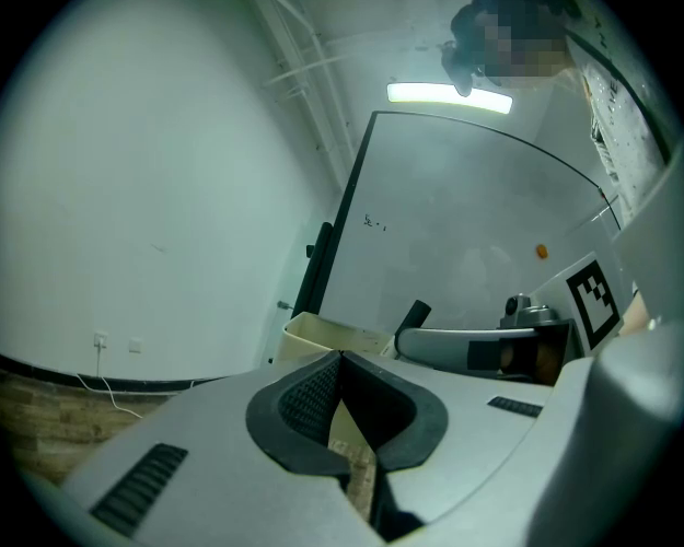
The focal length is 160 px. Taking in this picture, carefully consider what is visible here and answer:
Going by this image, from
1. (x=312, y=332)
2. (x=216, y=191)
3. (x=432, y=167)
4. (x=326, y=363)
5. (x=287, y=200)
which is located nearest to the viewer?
(x=326, y=363)

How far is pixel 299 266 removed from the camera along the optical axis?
2.226 metres

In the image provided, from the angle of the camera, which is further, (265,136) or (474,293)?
(265,136)

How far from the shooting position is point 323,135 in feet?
6.365

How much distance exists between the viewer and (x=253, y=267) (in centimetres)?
159.8

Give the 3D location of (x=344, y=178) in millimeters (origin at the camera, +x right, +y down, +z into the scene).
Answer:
(41, -1669, 2669)

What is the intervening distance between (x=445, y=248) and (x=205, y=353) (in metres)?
1.873

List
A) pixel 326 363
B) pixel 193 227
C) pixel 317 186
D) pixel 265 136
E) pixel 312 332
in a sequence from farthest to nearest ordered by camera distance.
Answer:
pixel 317 186, pixel 265 136, pixel 193 227, pixel 312 332, pixel 326 363

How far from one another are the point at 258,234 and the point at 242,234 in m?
0.199

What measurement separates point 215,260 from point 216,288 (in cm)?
24.5

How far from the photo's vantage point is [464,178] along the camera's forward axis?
30.7 cm

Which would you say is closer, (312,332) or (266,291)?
(312,332)

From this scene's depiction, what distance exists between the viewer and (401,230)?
0.933 feet

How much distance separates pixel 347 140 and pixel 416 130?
227.0 centimetres

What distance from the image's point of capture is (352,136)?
2150 mm

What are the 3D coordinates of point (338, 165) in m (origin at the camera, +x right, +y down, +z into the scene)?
(-0.052, -1.795, 2.456)

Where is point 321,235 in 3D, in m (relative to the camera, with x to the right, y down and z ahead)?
(-0.037, -0.068, 0.292)

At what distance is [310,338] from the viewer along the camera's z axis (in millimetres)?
192

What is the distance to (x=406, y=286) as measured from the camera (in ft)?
0.823

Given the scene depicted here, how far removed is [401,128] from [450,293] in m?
0.523

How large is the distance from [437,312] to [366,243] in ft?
0.534

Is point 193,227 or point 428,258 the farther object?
point 193,227

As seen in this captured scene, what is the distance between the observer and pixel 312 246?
11.53 inches
